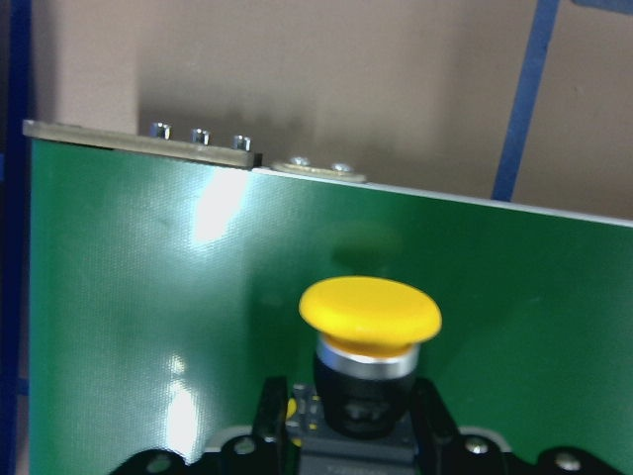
**Question:** Out of pixel 301,306 and pixel 330,153, which is closer in?
**Answer:** pixel 301,306

**Question:** How much distance separates the camera from pixel 297,116 in meters?
**Answer:** 0.218 m

**Question:** Estimate the camera's range to pixel 408,258. [meters]
**Answer:** 0.163 m

**Question:** Say how far pixel 408,258 is from pixel 297,116. [meters]
**Answer:** 0.095 m

